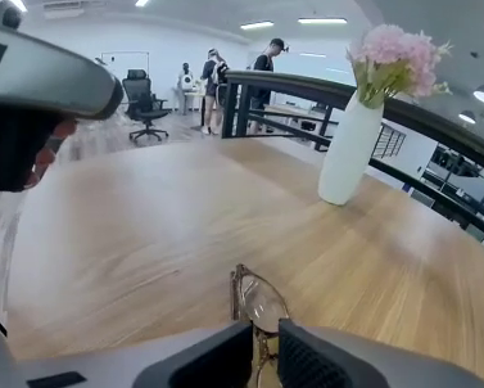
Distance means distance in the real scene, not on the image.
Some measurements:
- the point at (235, 55)–the point at (181, 60) distance: 141 cm
- distance from camera to the point at (235, 55): 481 cm
- distance to the point at (259, 86) minus distance to the point at (322, 291): 80 cm
